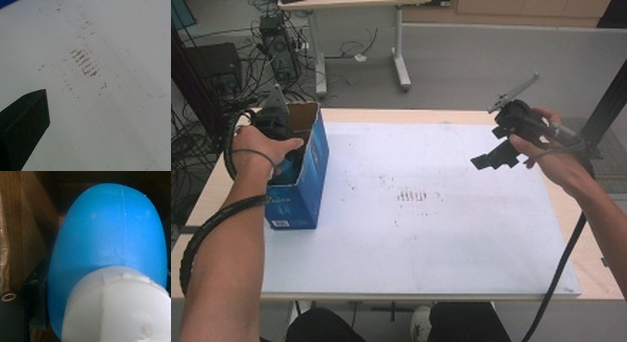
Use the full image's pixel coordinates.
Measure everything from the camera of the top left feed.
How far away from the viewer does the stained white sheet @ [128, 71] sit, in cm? ~30.7 cm
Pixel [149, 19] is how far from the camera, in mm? ~339 mm
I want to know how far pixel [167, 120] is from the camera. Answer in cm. ~27.0 cm
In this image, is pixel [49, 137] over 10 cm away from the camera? Yes
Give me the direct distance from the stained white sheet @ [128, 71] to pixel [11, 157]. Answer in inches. ~10.8 in
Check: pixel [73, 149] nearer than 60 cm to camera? Yes
